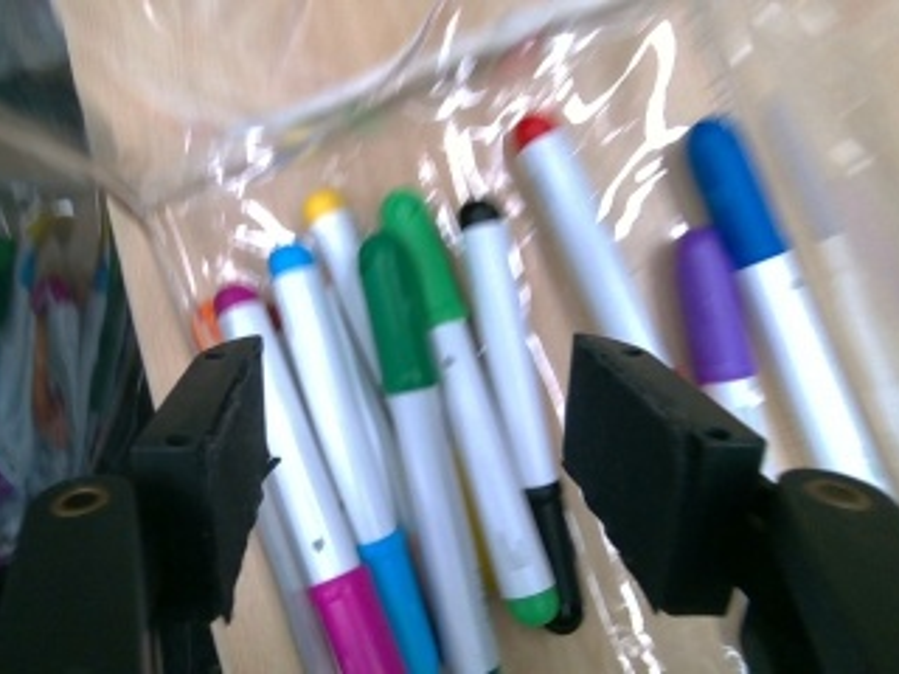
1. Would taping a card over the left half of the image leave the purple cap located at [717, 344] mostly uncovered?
Yes.
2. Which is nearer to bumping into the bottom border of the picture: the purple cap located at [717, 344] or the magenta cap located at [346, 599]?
The magenta cap.
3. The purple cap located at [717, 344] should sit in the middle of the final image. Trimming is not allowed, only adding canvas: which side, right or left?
Right.
